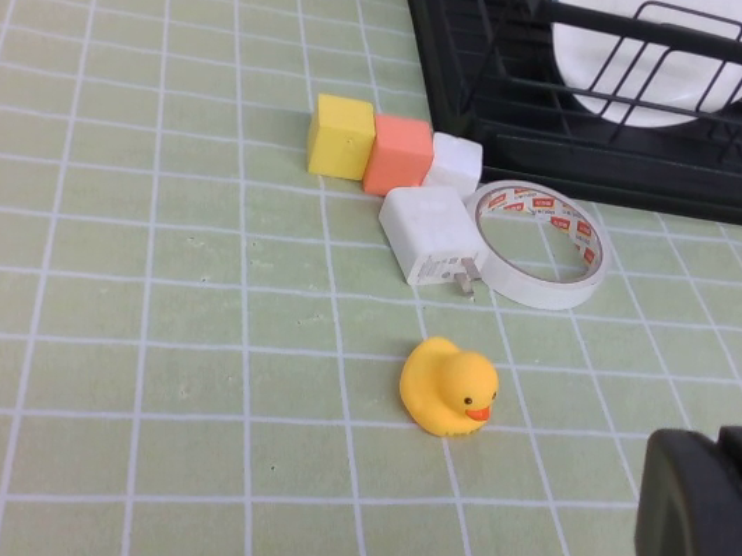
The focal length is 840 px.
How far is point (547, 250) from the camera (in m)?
0.526
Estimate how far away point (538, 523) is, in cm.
39.3
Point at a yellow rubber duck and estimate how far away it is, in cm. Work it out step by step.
Location: (447, 382)
Edge pixels: (428, 430), (464, 351)
Size in pixels = √((464 − 428)² + (430 − 351)²) = 87 px
Real size ≈ 4.1 cm
Depth = focal length × real size / size in pixels = 840 × 4.1 / 87 = 39.6 cm
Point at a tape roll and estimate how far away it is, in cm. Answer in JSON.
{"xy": [534, 200], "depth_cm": 54.1}
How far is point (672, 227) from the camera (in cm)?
58.3
